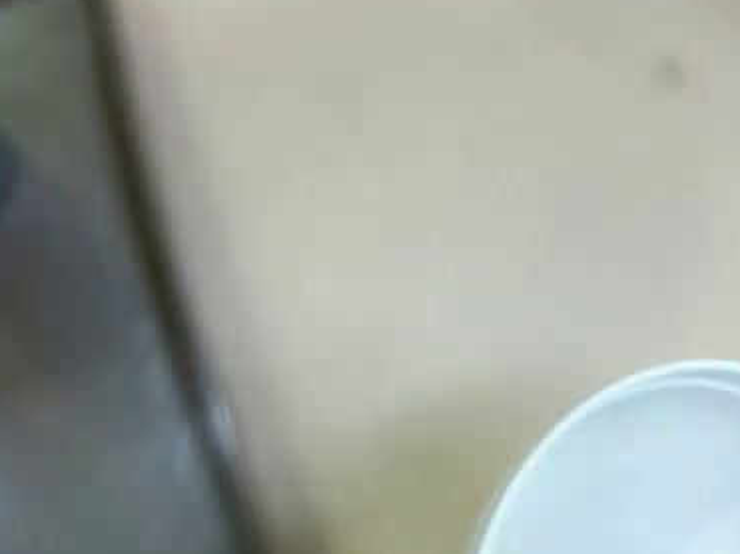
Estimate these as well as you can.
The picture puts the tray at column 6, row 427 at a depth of 11 inches.
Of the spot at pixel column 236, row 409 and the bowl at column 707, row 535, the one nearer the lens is the bowl at column 707, row 535.
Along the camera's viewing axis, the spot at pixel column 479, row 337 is 12 inches out.
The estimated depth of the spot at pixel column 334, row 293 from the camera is 12 inches.
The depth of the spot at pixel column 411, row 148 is 12 inches.
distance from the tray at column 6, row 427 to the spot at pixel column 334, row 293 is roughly 6 inches
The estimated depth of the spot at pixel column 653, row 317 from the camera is 12 inches.
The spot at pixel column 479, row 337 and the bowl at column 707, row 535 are 7 inches apart.
